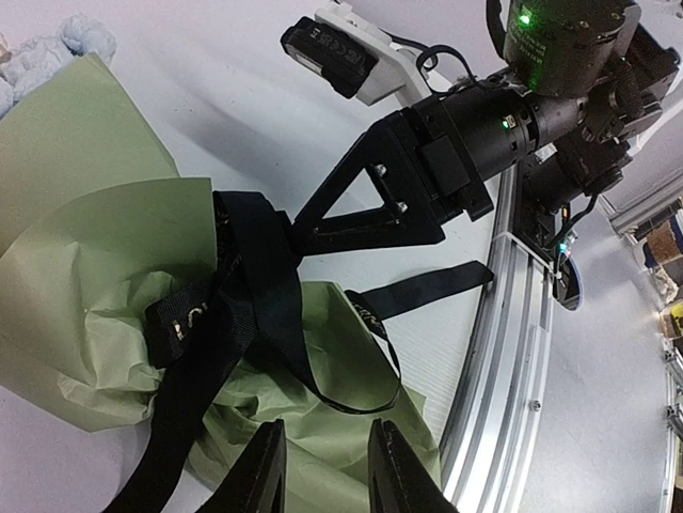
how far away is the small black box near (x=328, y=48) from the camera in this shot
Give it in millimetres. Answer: 179mm
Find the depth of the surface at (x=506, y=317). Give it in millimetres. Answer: 312mm
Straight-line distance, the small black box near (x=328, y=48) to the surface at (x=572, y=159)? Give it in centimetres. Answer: 32.4cm
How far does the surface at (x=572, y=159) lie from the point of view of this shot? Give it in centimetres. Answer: 34.6cm
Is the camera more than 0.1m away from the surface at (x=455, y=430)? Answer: yes
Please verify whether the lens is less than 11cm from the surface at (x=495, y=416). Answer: no
